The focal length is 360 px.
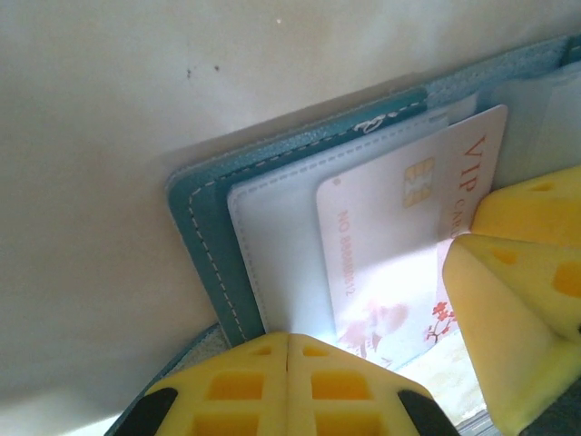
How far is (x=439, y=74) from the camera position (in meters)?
0.08

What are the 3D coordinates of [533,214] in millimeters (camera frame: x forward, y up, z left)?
(87, 2, -62)

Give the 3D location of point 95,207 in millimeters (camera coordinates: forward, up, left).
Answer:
(62, 2, 33)

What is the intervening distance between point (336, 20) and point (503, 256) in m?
0.06

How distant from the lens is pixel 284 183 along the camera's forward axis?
6.8cm

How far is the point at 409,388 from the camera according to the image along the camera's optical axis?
65 millimetres

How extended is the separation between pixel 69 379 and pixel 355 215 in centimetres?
7.2

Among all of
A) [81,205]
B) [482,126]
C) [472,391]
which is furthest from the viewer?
[472,391]

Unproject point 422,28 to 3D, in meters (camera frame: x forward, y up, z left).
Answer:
(0.072, 0.039, -0.028)

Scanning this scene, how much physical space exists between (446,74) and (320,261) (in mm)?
51

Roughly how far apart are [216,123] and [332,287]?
49 millimetres

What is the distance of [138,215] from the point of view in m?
0.07

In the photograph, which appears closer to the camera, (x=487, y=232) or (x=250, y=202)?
(x=250, y=202)

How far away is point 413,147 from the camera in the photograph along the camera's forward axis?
7.7 centimetres

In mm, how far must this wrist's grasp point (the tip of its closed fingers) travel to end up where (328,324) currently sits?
13

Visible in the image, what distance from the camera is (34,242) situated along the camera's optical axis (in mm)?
60

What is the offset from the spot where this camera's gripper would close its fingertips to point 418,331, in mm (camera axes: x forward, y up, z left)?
(27, -3, -45)

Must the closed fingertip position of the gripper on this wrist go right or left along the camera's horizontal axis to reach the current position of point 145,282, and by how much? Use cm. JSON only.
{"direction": "left", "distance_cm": 2.9}

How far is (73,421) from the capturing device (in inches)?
3.30

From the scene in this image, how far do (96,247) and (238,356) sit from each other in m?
0.04

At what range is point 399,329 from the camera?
11.3cm

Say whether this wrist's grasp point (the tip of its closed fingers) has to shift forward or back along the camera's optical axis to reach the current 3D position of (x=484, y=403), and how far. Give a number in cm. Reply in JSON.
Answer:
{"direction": "forward", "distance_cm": 12.5}

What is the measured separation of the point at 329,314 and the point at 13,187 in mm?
73

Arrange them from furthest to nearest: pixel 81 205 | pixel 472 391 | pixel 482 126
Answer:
pixel 472 391 → pixel 482 126 → pixel 81 205

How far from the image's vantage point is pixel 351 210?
78 millimetres

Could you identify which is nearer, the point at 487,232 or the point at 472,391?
the point at 487,232

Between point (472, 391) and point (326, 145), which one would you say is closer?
point (326, 145)
